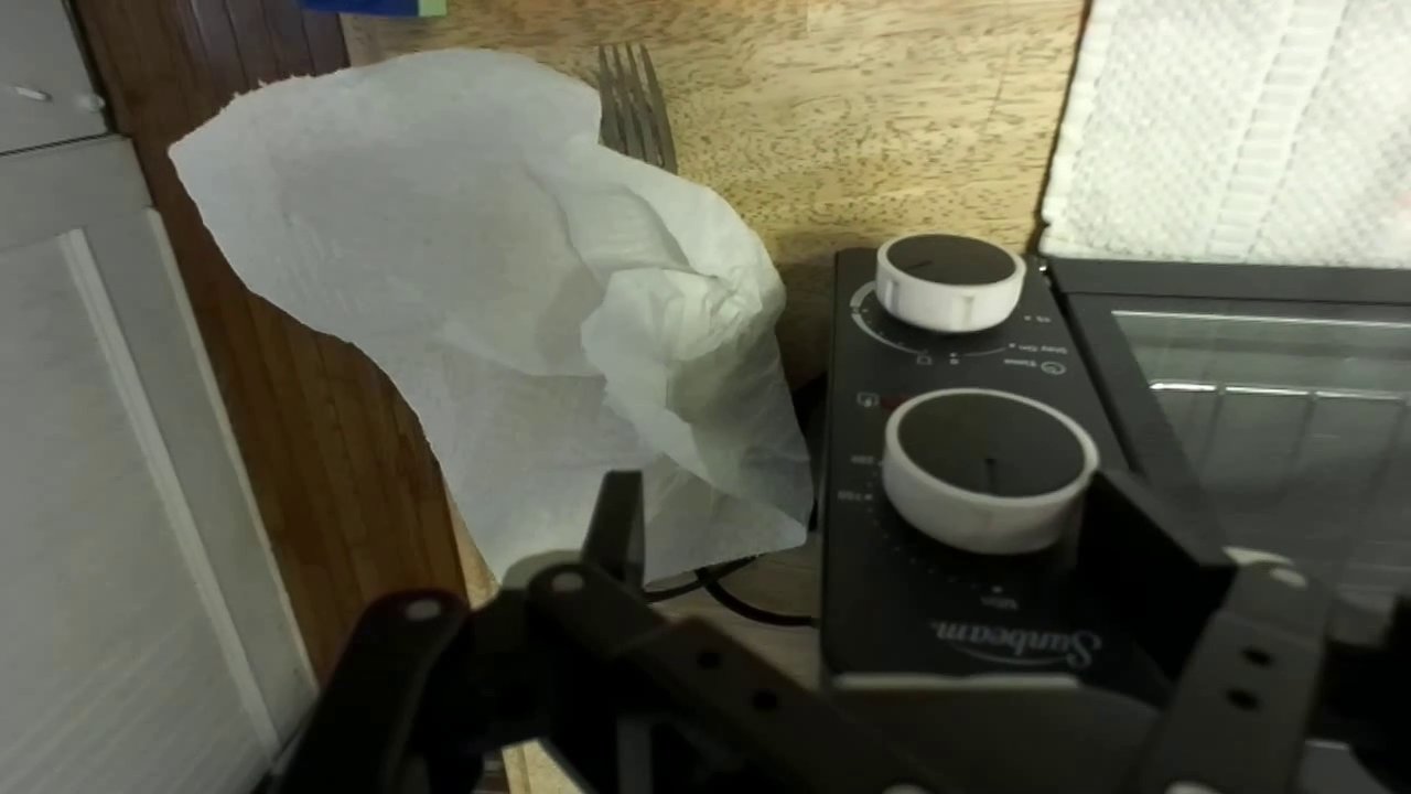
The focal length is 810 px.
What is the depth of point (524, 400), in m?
0.333
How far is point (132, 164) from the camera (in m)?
1.360
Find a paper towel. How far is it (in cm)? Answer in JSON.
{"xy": [495, 255], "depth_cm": 30.1}
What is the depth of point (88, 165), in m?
1.283
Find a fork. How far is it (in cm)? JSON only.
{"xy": [637, 116], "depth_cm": 30.1}
